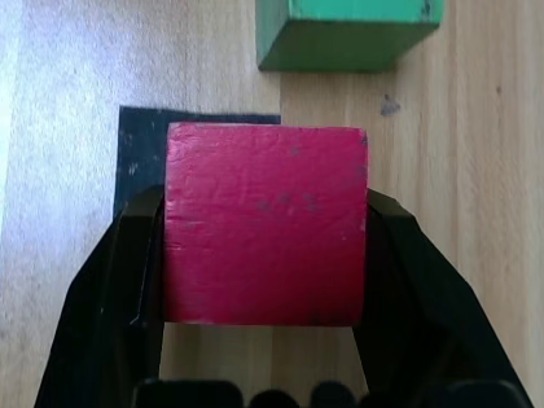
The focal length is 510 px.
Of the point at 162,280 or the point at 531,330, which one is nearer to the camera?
the point at 162,280

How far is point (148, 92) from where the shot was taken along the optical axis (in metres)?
0.151

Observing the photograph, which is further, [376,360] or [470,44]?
[470,44]

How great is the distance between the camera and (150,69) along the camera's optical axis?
15.2 centimetres

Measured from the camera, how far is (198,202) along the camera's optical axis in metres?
0.104

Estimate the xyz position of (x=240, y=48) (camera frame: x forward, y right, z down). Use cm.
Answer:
(15.7, -1.0, -4.8)

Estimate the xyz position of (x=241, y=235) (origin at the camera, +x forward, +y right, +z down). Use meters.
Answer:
(0.105, -0.006, 0.006)

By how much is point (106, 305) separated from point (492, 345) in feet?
0.199

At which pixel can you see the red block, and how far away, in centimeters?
(264, 224), 10.5 centimeters

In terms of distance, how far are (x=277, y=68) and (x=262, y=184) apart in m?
0.065

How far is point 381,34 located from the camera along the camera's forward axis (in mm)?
136

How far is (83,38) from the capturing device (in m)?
0.148

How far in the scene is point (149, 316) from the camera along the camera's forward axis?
0.088 meters

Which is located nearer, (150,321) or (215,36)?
(150,321)

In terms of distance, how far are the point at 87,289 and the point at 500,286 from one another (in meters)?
0.134

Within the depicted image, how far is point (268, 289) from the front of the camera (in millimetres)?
106

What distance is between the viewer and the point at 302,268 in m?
0.107

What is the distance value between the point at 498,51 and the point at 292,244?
116 millimetres
